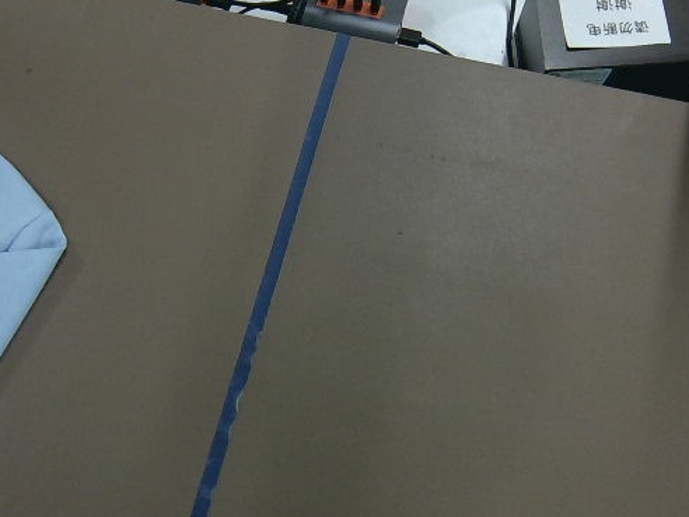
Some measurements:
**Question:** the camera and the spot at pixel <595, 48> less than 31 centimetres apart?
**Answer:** Nope

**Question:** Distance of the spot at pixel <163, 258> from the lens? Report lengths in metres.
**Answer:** 0.433 metres

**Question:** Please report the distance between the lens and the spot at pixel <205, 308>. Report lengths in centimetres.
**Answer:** 42.3 centimetres

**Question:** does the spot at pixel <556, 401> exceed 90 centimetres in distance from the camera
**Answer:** Nope

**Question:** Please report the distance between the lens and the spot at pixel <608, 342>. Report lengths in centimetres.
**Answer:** 40.6 centimetres

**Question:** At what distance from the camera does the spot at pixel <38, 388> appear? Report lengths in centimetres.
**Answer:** 41.5 centimetres

